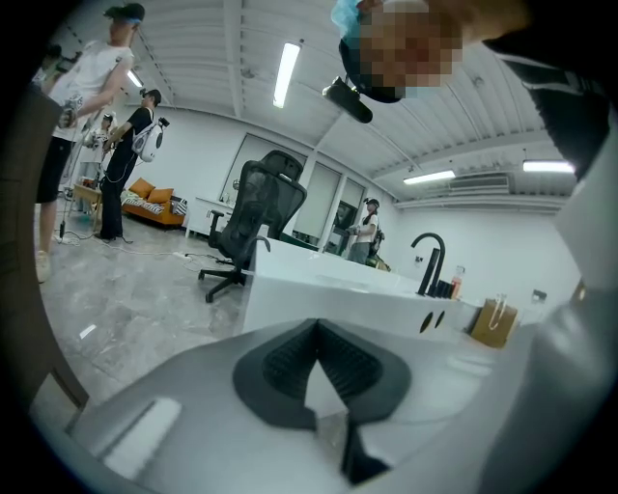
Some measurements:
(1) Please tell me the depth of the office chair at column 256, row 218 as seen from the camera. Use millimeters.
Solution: 950 millimeters.
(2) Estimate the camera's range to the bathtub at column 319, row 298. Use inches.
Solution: 10.0 inches.
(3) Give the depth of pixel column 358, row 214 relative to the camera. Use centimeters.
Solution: 386.4 centimeters.
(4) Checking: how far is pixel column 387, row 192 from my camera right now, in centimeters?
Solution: 368.6 centimeters.
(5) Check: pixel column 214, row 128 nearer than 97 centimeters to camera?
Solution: No.
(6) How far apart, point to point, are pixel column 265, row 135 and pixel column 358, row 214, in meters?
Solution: 3.097 meters.
